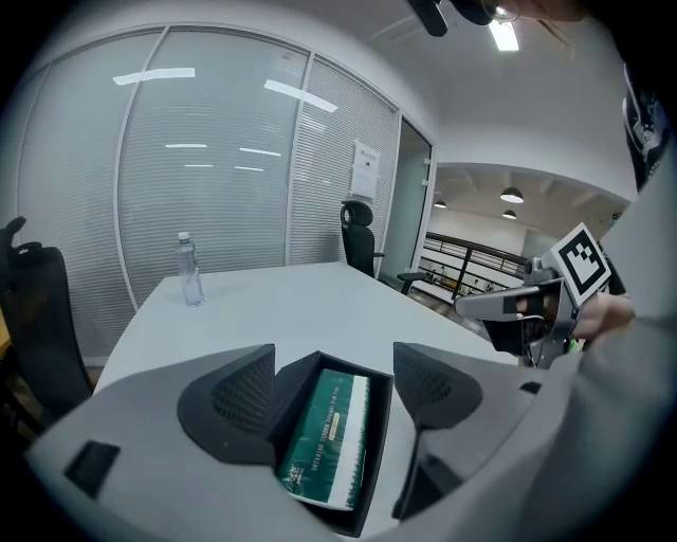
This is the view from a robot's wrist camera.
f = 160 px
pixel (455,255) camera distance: 88.7in
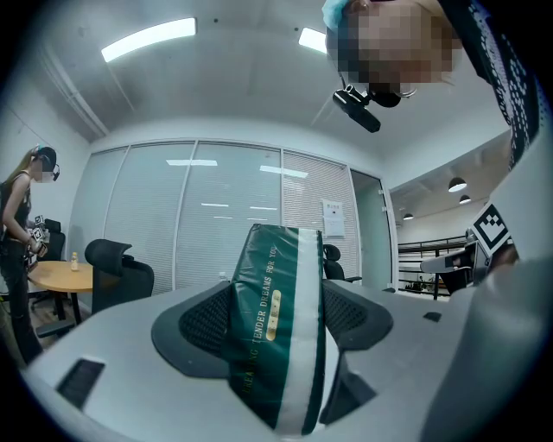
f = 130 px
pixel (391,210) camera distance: 74.4in
